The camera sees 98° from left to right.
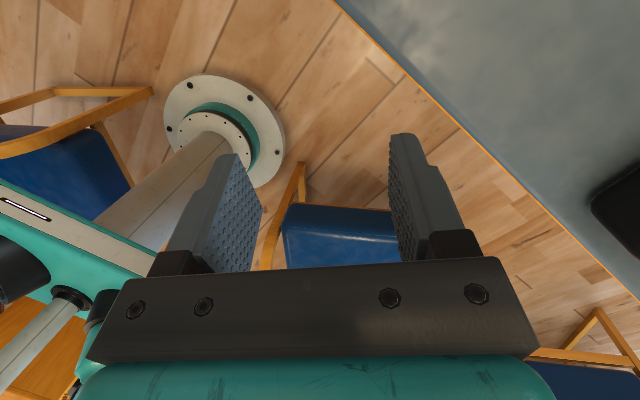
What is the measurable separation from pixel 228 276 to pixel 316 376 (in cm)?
3.2

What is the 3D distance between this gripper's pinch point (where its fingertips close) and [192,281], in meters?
0.075

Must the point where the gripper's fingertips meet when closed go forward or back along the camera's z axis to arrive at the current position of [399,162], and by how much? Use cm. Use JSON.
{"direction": "back", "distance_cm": 3.0}

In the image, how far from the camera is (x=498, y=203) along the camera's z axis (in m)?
1.265

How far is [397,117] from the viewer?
3.613 ft

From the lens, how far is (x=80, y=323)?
2098 millimetres

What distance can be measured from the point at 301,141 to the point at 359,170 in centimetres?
29.2

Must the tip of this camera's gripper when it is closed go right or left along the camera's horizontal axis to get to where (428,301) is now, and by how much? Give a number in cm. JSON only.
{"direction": "right", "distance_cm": 2.4}

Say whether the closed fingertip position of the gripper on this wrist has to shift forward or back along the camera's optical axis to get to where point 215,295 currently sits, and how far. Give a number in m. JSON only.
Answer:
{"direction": "back", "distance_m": 0.063}

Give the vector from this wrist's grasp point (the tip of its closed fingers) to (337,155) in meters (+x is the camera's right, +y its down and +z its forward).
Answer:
(0.079, -0.187, 1.109)

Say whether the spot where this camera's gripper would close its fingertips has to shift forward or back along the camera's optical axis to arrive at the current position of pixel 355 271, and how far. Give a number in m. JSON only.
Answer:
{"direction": "back", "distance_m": 0.065}

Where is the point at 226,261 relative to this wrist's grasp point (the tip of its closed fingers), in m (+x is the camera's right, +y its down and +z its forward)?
(-0.034, 0.034, -0.029)

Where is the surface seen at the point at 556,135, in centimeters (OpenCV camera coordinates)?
(25.0, -6.8, 29.4)

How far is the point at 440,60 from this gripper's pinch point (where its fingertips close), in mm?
219

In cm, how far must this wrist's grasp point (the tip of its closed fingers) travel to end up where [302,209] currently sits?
81.5

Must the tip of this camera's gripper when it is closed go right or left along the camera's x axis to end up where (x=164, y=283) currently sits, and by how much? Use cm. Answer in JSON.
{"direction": "left", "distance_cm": 4.0}

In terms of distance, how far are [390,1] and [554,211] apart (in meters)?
0.318

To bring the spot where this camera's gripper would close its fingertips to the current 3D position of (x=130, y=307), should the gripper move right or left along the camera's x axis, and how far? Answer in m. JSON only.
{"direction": "left", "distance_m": 0.046}

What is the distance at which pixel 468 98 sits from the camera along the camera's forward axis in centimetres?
28.5

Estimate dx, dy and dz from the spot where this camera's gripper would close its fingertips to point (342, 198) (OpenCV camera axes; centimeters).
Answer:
(11.2, 0.4, 124.7)
